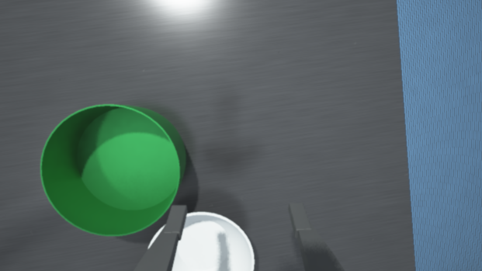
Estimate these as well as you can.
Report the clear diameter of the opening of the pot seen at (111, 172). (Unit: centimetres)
11.4 centimeters
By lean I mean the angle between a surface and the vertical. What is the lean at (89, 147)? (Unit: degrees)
90 deg
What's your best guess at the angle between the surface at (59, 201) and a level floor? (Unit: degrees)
89 deg
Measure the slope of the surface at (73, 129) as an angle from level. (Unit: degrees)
87 deg
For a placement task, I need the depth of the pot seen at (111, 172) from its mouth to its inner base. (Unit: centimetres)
4.7 centimeters
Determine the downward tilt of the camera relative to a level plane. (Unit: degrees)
82 deg
